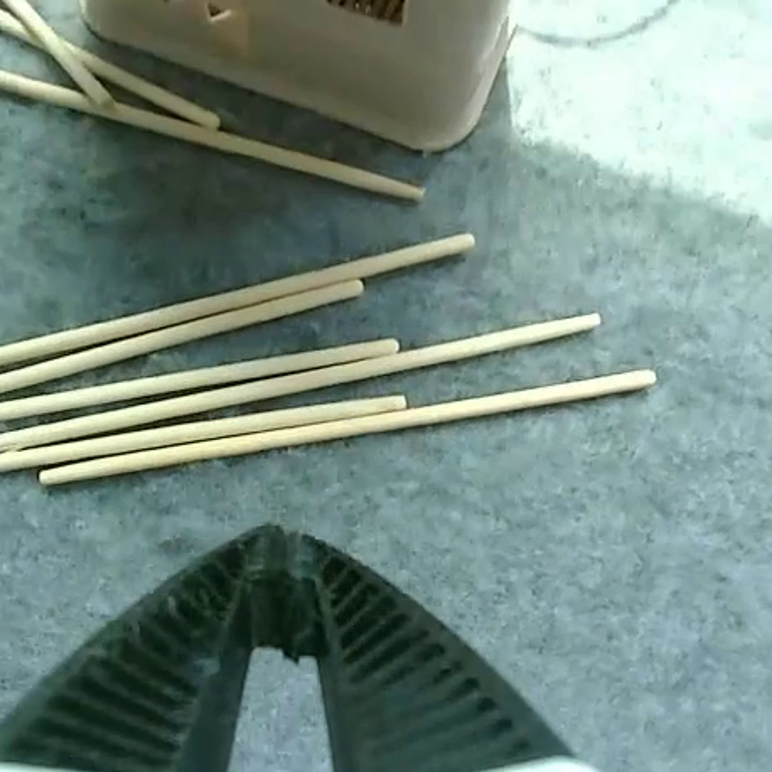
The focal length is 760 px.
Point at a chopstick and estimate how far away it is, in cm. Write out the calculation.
Pixel: (624, 383)
Opposite edges: (39, 478), (655, 378)
Size in the image = sqrt((655 - 39)^2 + (478 - 378)^2) = 624 px
Real size: about 19.4 cm
Distance from the camera = focal length * real size / size in the image = 760 * 19.4 / 624 = 23.6 cm
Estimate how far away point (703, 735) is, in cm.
22.9
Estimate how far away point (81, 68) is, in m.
0.25
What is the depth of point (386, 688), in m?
0.09
